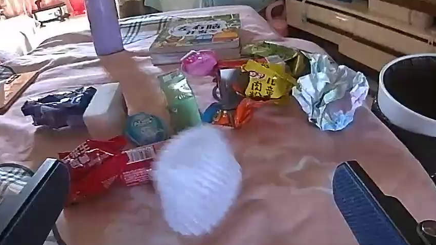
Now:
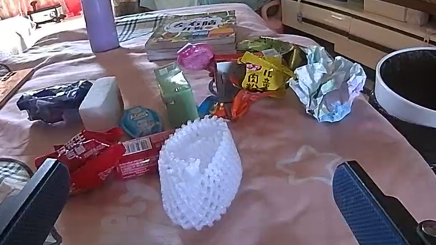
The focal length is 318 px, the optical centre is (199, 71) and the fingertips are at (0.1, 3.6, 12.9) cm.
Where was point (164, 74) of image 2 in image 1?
[167, 81]
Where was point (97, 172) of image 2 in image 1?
[101, 180]
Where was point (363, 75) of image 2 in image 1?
[366, 86]
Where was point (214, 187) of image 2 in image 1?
[217, 197]
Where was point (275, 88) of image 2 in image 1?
[278, 95]
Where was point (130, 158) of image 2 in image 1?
[134, 167]
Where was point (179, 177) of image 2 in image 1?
[181, 184]
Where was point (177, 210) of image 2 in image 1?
[180, 220]
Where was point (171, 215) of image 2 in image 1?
[172, 222]
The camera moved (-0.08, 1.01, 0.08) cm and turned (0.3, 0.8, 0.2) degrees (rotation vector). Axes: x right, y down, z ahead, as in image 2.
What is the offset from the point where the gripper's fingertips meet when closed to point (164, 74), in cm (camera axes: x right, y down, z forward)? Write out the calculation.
Match in image 1: (167, 81)
Lens distortion: small
Without the rotation = (167, 81) rotated by (-0.3, -0.8, -0.2) degrees = (163, 83)
Parallax in y = 83 - 74 = 9 px, too small to triangulate
Estimated depth ≈ 36.6 cm
Right of the camera = (x - centre x) · depth / focal length = (164 - 199) · 36.6 / 318 = -4.0 cm
Down from the camera = (y - centre y) · depth / focal length = (74 - 71) · 36.6 / 318 = 0.3 cm
From the fingertips = (right, down, depth) - fingertips = (-4.0, 0.3, 36.6) - (0.1, 3.6, 12.9) = (-4.1, -3.3, 23.7) cm
Would the fingertips close on that exact spot? no
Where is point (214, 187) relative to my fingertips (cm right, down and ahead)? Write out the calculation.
Match in image 1: (217, 197)
Lens distortion: too large to triangulate
Estimated depth ≈ 21.3 cm
Right of the camera ≈ 1.1 cm
Down from the camera ≈ 8.1 cm
From the fingertips = (right, down, depth) - fingertips = (1.1, 8.1, 21.3) - (0.1, 3.6, 12.9) = (1.0, 4.5, 8.4) cm
Would the fingertips close on that exact spot? no
